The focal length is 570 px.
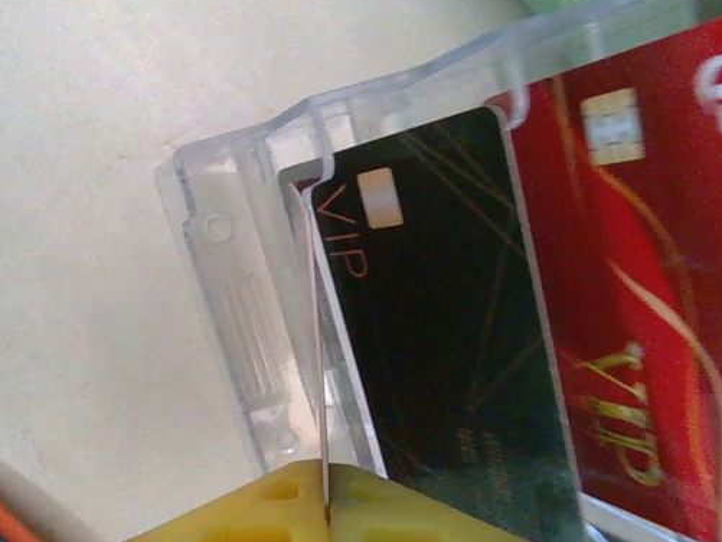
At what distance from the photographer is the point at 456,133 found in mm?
89

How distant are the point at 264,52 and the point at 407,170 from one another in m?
0.067

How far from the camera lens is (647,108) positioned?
0.085 meters

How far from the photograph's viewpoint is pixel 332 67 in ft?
0.489

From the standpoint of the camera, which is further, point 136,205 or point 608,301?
point 136,205

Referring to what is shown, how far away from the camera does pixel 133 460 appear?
0.474 ft

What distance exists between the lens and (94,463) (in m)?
0.142

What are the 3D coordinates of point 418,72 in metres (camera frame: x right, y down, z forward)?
(0.015, -0.052, 0.152)

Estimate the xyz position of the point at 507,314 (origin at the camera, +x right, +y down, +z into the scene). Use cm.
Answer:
(2.4, 0.7, 9.3)

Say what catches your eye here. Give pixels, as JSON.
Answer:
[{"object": "clear case", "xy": [224, 276]}]

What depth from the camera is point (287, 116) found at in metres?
0.146

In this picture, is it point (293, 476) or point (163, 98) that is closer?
point (293, 476)

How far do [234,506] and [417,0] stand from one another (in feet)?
0.442

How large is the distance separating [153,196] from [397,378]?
76 mm

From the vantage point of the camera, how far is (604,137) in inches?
3.57

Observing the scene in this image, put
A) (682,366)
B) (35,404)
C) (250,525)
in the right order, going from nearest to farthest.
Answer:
(250,525) → (682,366) → (35,404)

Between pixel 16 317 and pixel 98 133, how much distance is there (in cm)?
5.0

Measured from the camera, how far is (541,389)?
0.306ft
